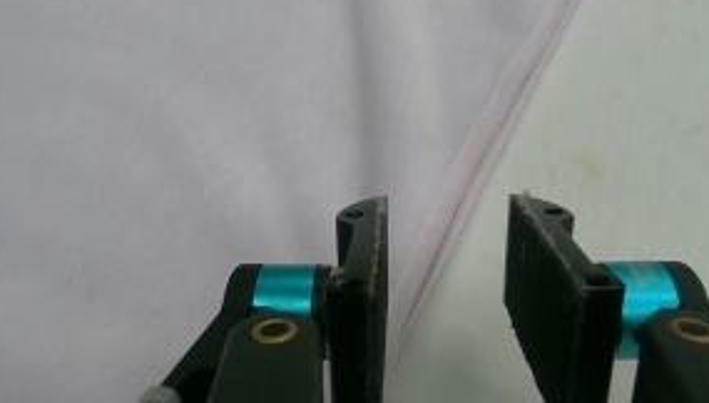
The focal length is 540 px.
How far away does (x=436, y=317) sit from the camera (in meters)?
0.134

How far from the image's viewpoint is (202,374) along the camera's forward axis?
73 millimetres

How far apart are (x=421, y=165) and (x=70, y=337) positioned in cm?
10.9

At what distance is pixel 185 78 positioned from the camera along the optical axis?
21.0 cm

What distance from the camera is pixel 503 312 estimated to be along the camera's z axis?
0.432 ft

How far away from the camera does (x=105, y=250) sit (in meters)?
0.164

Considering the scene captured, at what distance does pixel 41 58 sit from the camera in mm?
233

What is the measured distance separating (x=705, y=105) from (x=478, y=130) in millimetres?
72

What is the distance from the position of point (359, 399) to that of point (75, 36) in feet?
0.733

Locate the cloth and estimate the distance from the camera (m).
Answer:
[113,85], 0.214 m

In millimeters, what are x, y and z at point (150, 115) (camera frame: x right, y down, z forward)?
(-72, -30, 200)

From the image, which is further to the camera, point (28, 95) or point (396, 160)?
point (28, 95)

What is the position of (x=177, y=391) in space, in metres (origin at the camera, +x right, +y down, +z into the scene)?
(-0.023, 0.025, 0.070)

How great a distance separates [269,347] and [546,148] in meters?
0.123

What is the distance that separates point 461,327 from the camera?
0.131m

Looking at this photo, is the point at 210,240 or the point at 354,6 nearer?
the point at 210,240

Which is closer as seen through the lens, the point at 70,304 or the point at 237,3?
the point at 70,304

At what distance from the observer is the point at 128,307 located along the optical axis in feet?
0.494
